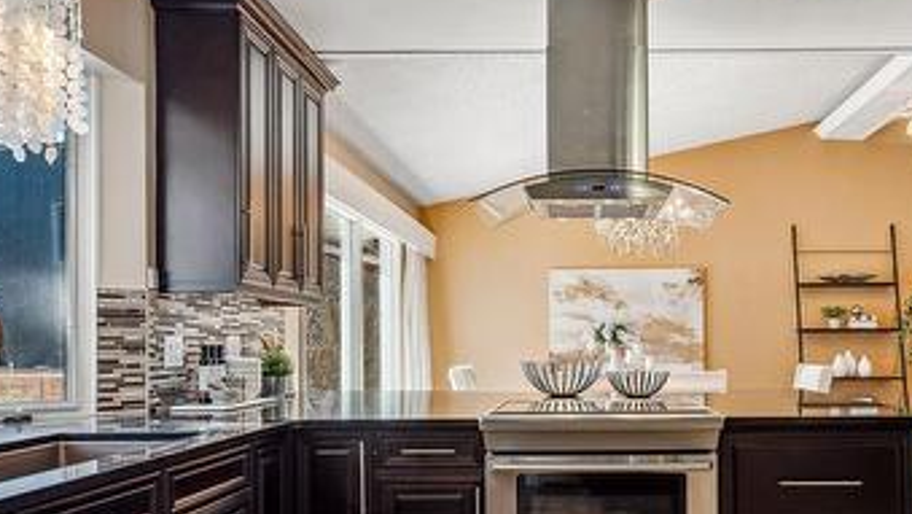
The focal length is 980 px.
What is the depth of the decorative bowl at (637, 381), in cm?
358.2
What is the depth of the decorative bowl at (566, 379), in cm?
369.3
